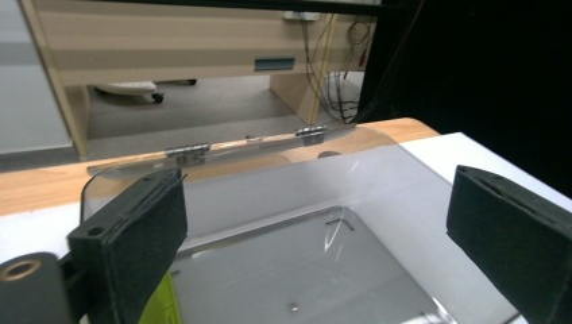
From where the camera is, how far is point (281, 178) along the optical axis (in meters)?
0.258

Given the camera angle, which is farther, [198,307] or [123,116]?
[123,116]

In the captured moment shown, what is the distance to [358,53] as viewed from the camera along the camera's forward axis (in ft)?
5.140

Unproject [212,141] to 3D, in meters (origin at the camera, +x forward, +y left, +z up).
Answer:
(1.519, 0.381, 0.105)

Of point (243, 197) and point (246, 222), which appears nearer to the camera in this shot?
point (243, 197)

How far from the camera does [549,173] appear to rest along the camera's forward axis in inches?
40.15

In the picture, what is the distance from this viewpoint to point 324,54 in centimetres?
148.4

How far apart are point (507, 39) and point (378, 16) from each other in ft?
1.558

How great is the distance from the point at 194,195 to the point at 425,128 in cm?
46.7

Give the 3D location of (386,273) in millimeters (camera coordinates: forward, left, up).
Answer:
(255, -88, -98)

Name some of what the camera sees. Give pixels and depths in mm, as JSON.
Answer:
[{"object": "box", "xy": [270, 177], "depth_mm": 250}, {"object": "green case", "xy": [161, 305], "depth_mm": 208}]

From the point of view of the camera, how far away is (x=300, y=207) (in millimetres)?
304

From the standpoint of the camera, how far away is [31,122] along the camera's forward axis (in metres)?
1.121

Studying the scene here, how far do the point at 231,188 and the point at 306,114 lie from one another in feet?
5.113

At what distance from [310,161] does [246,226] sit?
0.088 m

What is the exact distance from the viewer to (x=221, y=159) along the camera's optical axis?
0.214 metres

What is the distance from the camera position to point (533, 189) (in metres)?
0.393

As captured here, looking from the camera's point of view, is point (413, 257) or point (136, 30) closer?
point (413, 257)
